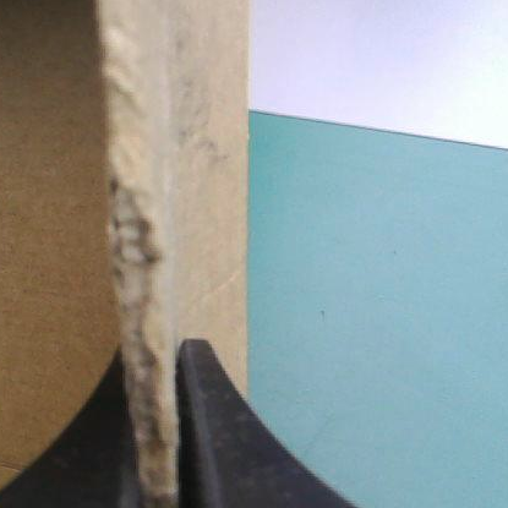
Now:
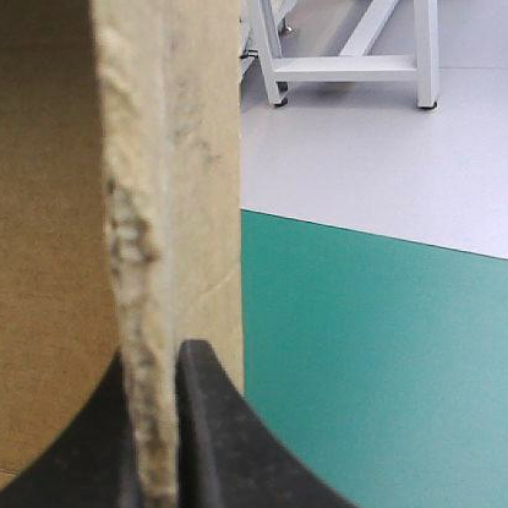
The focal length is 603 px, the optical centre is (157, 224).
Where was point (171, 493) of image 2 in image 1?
moved
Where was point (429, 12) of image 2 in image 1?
out of view
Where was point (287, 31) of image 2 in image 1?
out of view
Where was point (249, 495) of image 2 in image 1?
on the gripper
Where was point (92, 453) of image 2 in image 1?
on the gripper
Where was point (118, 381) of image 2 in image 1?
on the gripper
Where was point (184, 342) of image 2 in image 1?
moved
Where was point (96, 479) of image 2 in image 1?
on the gripper
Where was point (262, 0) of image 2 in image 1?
out of view
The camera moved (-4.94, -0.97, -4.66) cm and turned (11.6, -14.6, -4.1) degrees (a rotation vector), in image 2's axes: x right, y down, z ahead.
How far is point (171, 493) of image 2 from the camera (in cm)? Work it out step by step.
In image 1: it moved, so can't triangulate
Estimated depth ~ 9.6 cm
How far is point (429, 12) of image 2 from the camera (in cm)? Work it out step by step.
In image 1: out of view, so can't triangulate
Estimated depth ~ 203.1 cm
